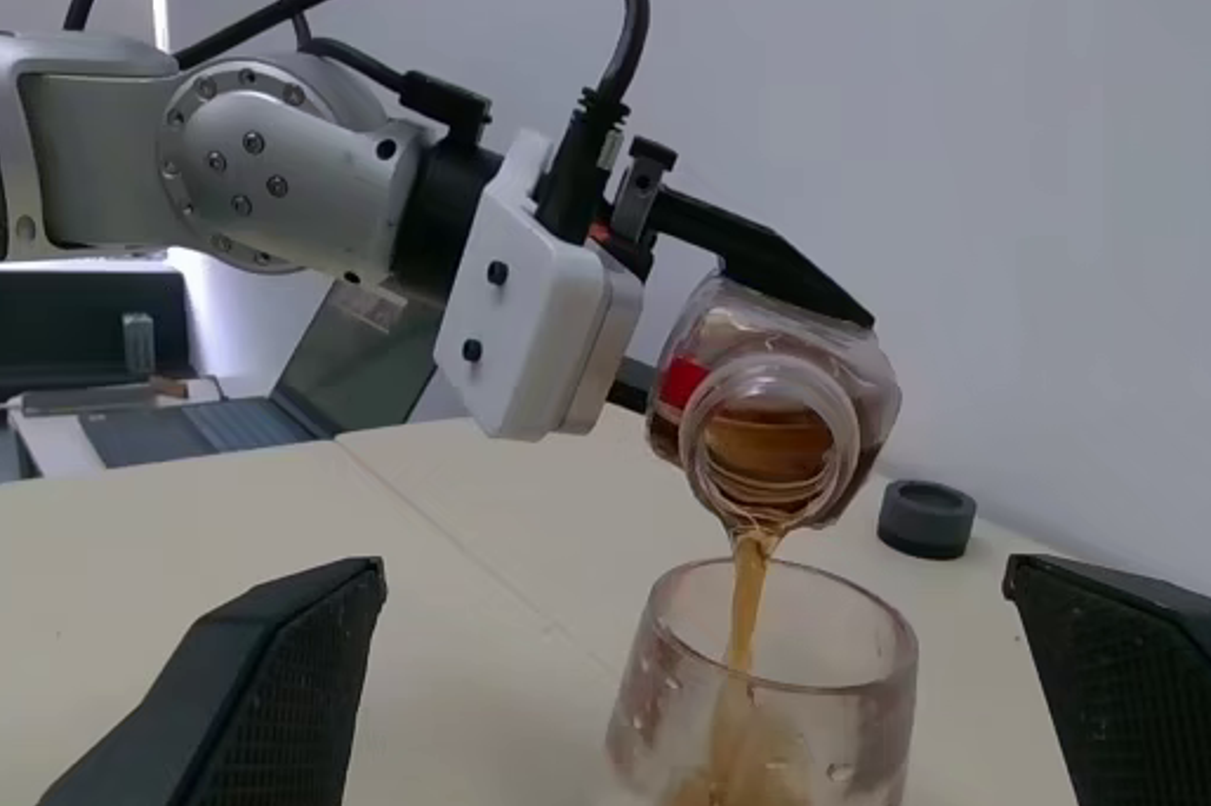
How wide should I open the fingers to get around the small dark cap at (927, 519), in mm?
60 mm

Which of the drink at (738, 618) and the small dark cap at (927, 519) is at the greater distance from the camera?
the small dark cap

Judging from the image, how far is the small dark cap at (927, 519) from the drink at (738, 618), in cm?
41.2 cm

